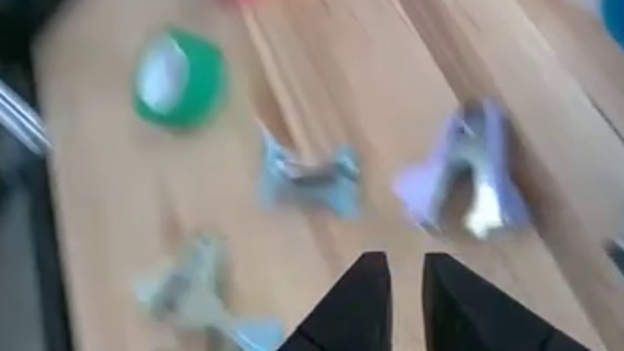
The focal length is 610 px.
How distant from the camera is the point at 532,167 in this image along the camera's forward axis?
9.35 inches

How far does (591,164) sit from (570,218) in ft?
0.072

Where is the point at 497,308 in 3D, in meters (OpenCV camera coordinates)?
(0.025, 0.018, 0.079)

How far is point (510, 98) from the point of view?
25.0 centimetres

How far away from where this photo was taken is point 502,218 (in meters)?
0.224

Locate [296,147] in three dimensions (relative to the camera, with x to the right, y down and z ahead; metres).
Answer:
(-0.008, -0.015, 0.328)

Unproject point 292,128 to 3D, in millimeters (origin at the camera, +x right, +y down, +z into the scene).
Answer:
(-10, -26, 333)

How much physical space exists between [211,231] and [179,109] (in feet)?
0.261

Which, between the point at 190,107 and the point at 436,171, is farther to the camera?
the point at 190,107

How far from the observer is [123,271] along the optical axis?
414 millimetres

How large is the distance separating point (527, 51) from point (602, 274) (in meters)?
0.097

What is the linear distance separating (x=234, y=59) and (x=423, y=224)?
0.619 feet

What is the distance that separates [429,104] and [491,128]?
42mm

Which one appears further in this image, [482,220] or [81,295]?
[81,295]

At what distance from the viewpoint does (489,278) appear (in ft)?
0.789

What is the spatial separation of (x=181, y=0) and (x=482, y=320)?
0.402 metres

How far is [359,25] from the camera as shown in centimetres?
31.6

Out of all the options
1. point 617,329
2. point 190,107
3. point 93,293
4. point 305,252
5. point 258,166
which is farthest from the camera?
point 93,293

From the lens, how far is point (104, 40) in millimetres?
498

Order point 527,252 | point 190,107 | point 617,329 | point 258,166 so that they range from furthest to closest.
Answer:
point 190,107 > point 258,166 > point 527,252 > point 617,329

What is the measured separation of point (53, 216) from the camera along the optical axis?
1.624 feet

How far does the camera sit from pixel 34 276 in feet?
1.625

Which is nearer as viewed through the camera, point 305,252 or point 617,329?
point 617,329
